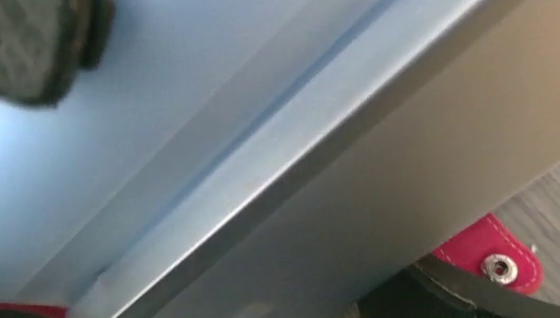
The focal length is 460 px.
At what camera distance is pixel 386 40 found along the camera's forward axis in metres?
0.06

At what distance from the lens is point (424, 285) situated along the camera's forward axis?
0.307 ft

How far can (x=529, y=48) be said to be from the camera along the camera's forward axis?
65mm

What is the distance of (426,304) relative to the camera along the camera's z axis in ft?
0.30

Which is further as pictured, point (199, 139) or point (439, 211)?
point (439, 211)

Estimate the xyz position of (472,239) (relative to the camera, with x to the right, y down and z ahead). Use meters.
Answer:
(0.056, 0.024, 0.140)

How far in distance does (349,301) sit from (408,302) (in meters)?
0.01

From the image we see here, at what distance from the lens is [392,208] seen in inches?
3.18

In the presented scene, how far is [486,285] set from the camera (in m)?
0.09

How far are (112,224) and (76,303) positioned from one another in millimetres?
20

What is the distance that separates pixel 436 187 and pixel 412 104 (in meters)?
0.02

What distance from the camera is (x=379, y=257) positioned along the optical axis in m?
0.09

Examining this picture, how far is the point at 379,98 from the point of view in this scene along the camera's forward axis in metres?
0.06

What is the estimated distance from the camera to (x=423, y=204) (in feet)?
0.27

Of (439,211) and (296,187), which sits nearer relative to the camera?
(296,187)

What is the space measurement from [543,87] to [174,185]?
0.186 ft

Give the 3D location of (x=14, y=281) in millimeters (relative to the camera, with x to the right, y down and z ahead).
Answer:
(-38, 18, 61)

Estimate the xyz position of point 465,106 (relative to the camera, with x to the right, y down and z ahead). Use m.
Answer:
(0.026, -0.007, 0.069)

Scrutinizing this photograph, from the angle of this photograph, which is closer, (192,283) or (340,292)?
(192,283)

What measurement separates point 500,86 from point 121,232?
2.28 inches

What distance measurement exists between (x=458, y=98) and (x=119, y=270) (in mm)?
55
